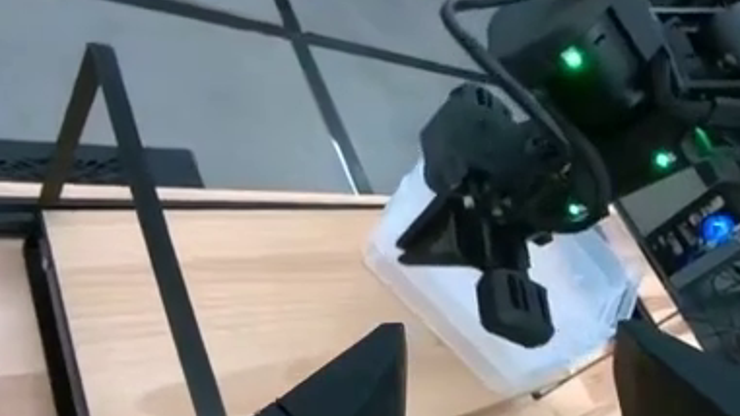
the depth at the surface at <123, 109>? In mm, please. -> 312 mm
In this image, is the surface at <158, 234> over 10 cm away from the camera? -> yes
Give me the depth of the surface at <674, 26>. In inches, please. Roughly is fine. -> 13 in
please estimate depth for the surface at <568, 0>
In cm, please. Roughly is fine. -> 30 cm
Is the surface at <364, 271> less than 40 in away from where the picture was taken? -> yes
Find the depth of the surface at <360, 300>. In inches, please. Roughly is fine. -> 20 in
